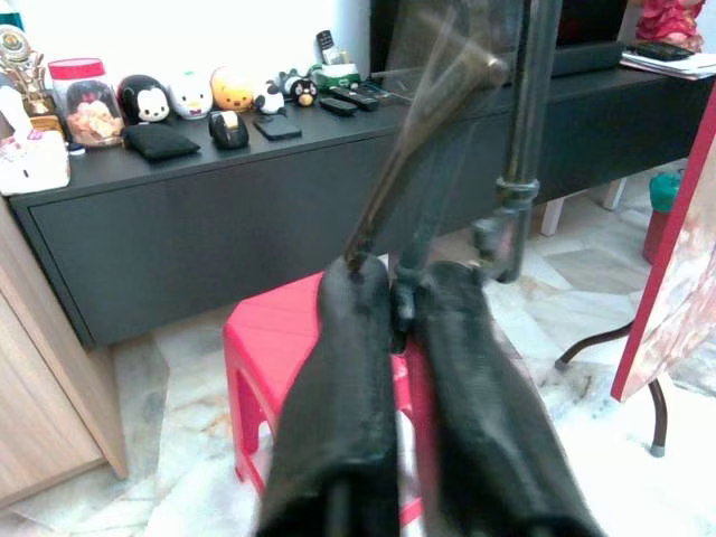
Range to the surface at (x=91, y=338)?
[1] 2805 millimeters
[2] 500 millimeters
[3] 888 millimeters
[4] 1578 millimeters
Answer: 3
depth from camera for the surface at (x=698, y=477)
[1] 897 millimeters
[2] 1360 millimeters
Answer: 1
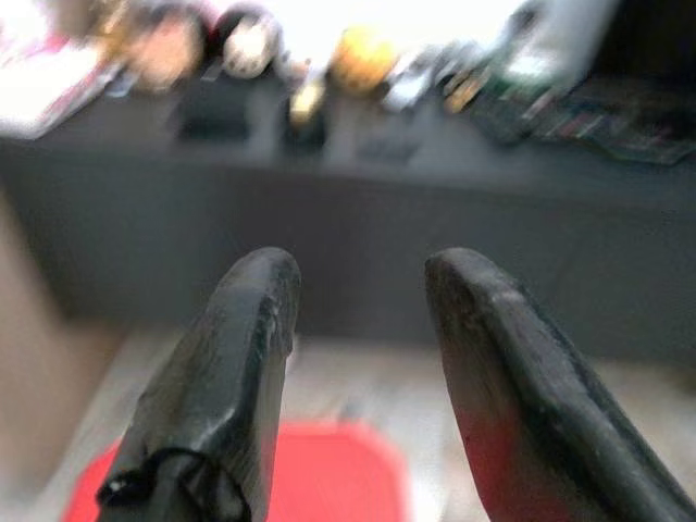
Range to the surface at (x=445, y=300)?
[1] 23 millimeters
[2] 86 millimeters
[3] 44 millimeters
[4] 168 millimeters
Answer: 2
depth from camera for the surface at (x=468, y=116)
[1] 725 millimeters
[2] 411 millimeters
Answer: 1
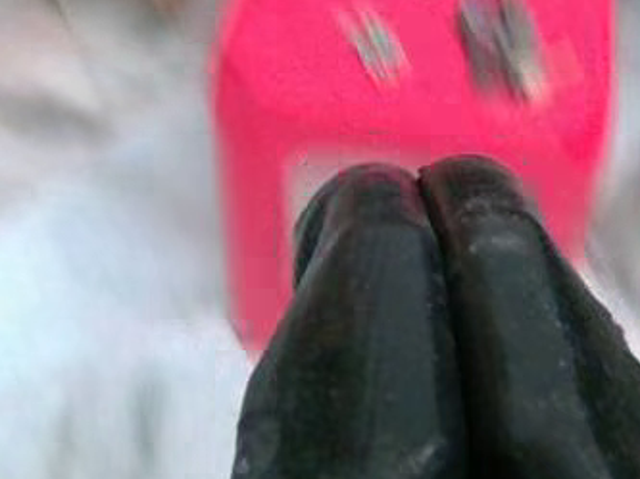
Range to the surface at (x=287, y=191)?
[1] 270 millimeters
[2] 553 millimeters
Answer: 2
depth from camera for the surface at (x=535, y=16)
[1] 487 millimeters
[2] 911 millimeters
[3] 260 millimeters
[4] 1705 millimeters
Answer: 1
